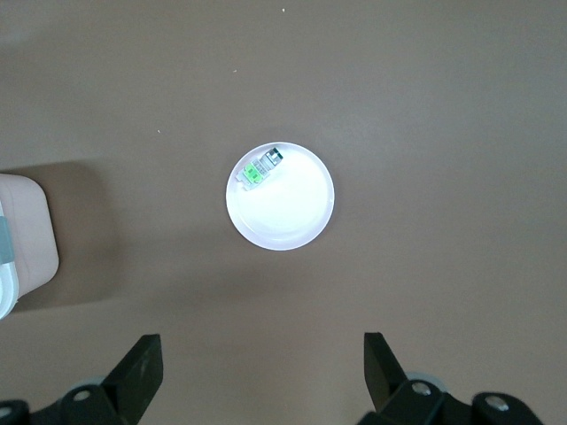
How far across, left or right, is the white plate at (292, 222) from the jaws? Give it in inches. right by 1.1 in
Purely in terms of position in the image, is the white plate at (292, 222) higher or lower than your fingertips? higher
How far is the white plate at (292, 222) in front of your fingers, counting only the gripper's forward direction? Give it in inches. 17.3 in
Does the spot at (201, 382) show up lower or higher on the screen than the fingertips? lower
